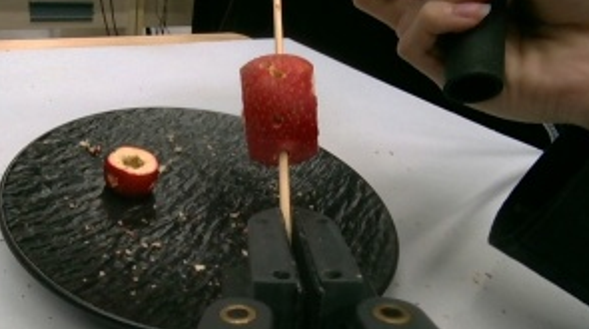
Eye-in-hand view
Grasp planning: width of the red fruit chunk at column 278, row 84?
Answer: 1.8cm
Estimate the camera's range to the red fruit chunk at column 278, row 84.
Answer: 10.4cm
